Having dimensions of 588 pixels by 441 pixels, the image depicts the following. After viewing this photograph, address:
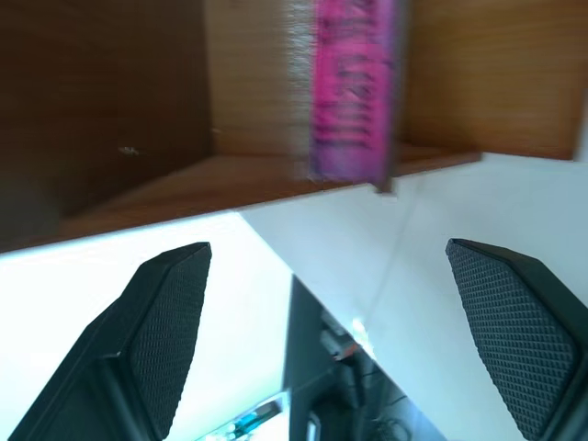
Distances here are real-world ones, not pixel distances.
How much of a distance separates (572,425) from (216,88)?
0.260 meters

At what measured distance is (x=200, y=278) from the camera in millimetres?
97

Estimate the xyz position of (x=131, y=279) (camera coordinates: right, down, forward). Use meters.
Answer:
(-0.035, 0.012, 0.077)

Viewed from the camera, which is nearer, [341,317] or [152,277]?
[152,277]

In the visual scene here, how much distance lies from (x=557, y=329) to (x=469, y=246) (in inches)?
1.27

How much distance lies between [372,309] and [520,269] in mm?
407

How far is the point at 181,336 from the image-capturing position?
0.081 m

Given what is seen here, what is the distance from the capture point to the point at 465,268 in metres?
0.095

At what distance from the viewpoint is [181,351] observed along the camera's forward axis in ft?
0.264

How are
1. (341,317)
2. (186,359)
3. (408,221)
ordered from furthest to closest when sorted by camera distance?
(341,317) → (408,221) → (186,359)

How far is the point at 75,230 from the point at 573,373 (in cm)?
13.8

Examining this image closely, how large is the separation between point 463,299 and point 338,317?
0.453 meters

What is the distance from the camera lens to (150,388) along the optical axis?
0.215 ft

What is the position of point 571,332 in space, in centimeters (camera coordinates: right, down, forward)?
(4.7, 1.9, 6.0)

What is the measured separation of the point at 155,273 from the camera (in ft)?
0.251

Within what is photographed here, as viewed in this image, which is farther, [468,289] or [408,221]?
[408,221]

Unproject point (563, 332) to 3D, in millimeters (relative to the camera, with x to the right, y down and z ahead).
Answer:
(46, 19, 61)

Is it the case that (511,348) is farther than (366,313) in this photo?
No

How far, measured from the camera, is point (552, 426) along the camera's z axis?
0.065 m

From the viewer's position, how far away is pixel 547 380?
0.215 ft

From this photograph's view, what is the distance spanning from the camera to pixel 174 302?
0.077 metres

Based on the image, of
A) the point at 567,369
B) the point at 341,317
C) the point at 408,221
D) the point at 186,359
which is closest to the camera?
the point at 567,369
